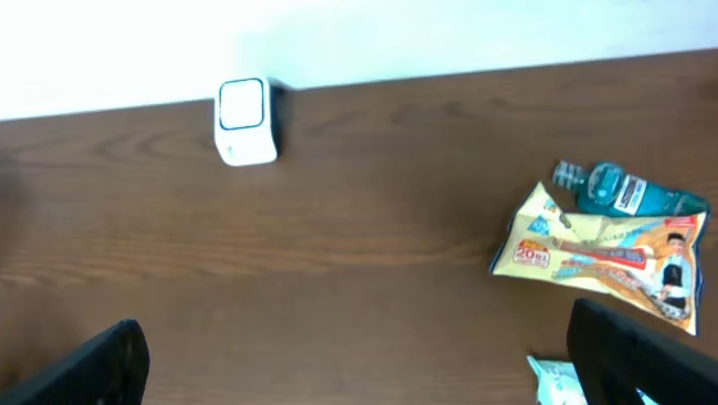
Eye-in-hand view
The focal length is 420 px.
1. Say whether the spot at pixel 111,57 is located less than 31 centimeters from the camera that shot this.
No
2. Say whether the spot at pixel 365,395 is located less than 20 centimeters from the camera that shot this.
No
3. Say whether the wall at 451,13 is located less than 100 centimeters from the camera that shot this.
Yes
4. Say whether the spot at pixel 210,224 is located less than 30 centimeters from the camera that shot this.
No
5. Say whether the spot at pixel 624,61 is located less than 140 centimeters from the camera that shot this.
Yes
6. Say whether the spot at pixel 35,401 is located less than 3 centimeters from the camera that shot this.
No
